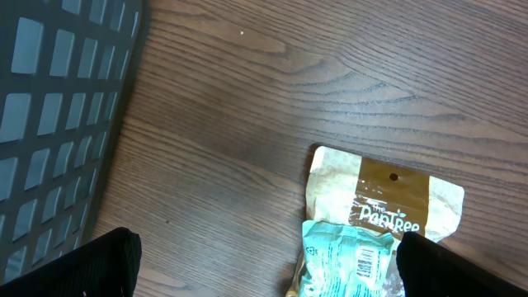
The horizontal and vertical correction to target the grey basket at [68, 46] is 4 inches to the left and 2 inches up.
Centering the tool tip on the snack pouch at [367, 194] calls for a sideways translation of 4 inches to the right.
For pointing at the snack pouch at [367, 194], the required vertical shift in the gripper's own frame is down.
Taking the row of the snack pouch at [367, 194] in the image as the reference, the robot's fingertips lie below it.
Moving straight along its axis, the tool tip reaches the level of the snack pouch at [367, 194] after 5 inches.
